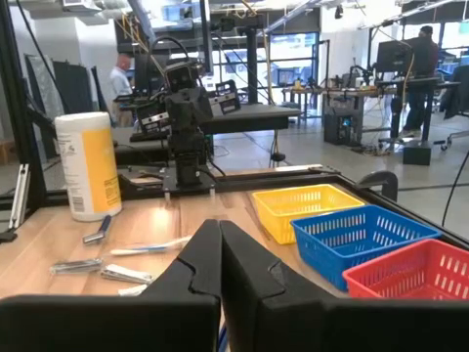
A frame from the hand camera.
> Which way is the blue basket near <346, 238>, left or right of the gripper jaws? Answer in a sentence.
Relative to the gripper, the blue basket near <346, 238> is on the right.
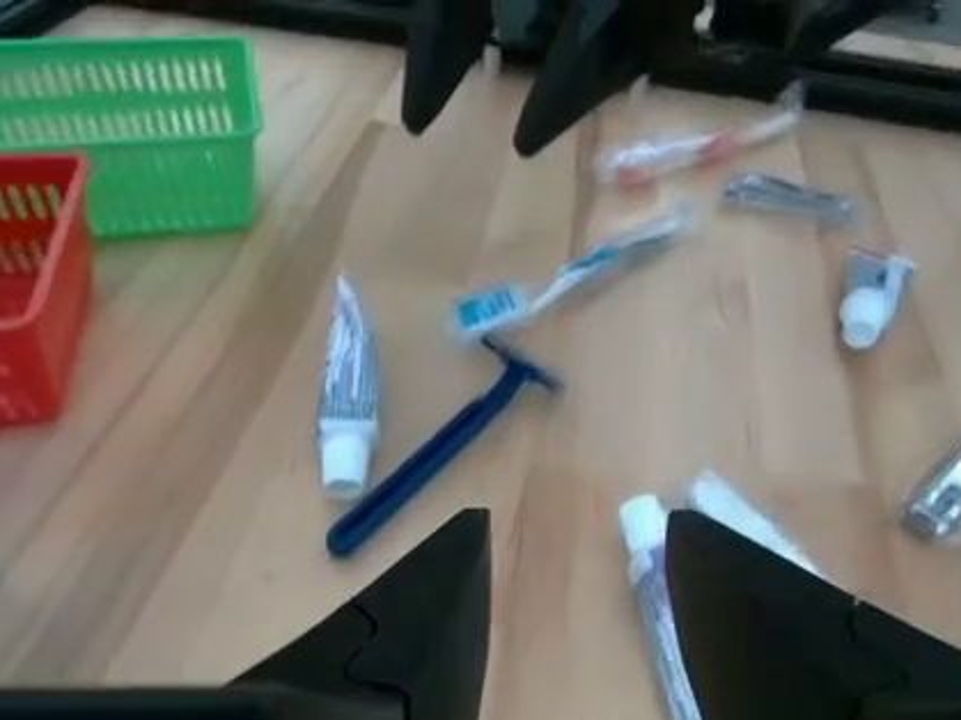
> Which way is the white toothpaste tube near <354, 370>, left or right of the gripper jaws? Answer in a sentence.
Relative to the gripper, the white toothpaste tube near <354, 370> is on the left.
